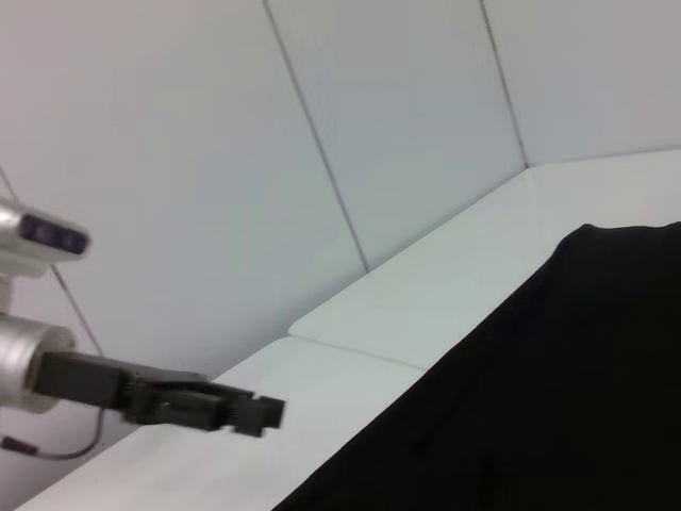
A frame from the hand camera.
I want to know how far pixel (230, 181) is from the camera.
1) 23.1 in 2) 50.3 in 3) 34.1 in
3
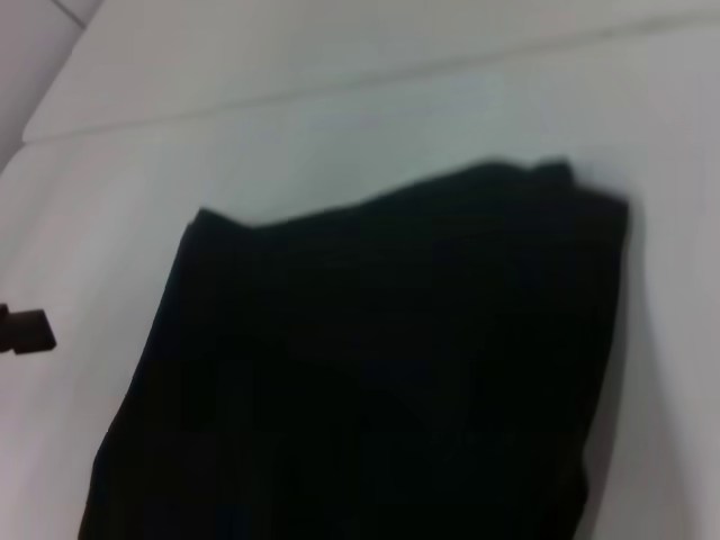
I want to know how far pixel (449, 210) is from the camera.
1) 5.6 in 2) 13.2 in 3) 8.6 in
2
